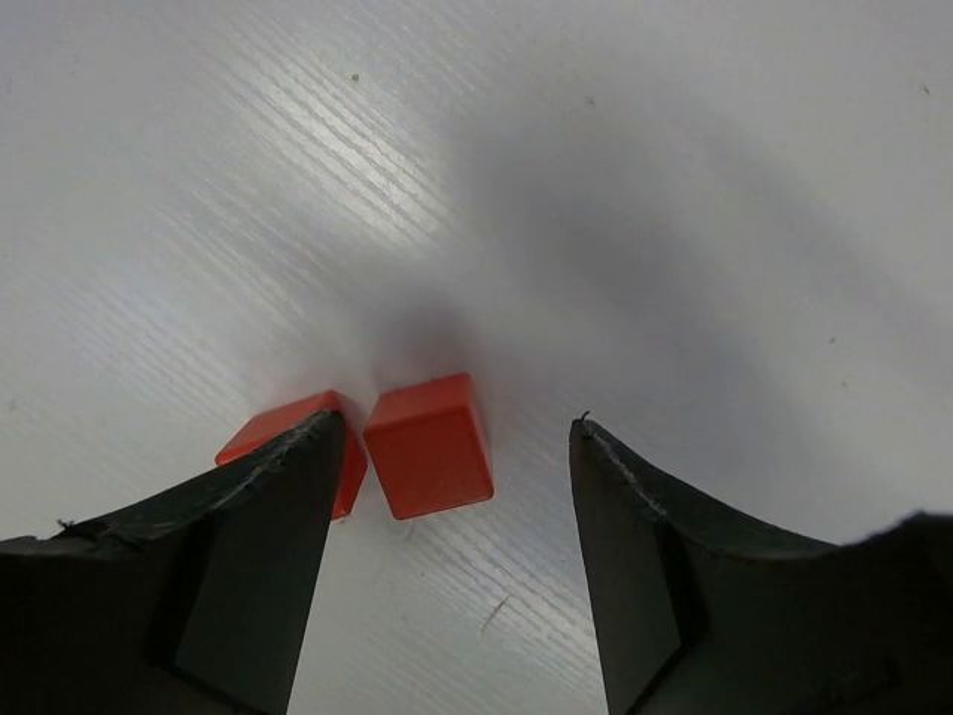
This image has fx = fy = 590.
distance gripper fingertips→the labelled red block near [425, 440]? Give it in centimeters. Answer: 1.1 centimeters away.
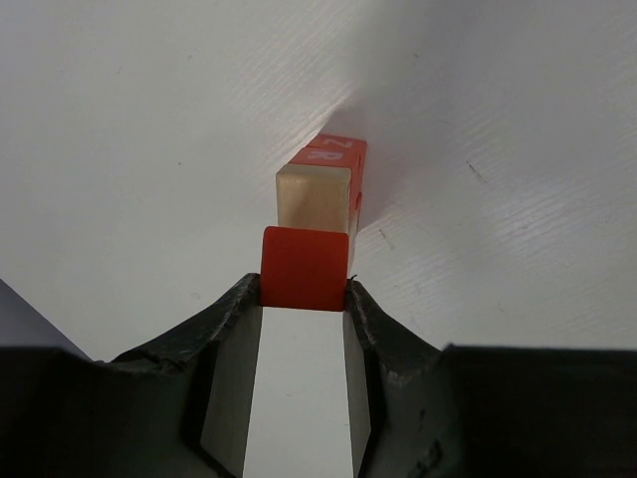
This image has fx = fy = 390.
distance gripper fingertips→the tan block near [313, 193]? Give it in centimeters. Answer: 3.8 centimeters away.
